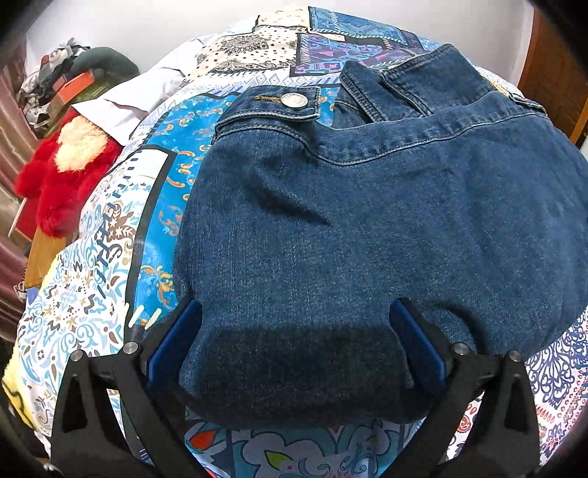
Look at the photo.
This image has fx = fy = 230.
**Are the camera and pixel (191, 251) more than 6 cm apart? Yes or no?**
Yes

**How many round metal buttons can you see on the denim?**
There is one metal button visible.

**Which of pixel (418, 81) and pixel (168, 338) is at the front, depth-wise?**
Pixel (168, 338)

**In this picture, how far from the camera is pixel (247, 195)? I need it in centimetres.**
12.5 cm

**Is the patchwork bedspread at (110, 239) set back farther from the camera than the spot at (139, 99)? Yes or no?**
No

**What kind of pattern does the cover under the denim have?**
Patchwork with floral and paisley prints

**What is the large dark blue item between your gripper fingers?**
A folded denim garment

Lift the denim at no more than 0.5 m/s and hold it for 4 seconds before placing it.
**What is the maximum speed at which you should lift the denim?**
0.5 m/s

